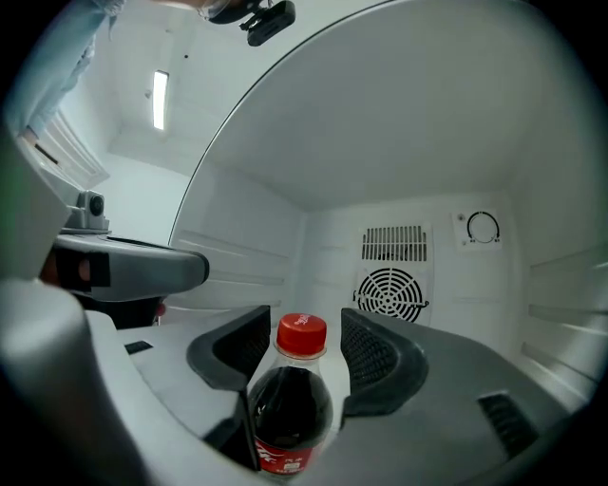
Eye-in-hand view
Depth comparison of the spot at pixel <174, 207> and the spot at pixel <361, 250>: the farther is the spot at pixel <174, 207>.
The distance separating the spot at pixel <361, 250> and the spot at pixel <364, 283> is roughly 48 millimeters.
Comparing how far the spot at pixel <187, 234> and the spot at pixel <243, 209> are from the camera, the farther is the spot at pixel <243, 209>.
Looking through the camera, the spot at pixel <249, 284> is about 213 millimeters away.
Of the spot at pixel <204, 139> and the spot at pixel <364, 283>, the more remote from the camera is the spot at pixel <204, 139>.
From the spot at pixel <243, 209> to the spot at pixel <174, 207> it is 2407 millimeters.
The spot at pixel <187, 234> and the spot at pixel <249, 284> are 116 millimeters apart.
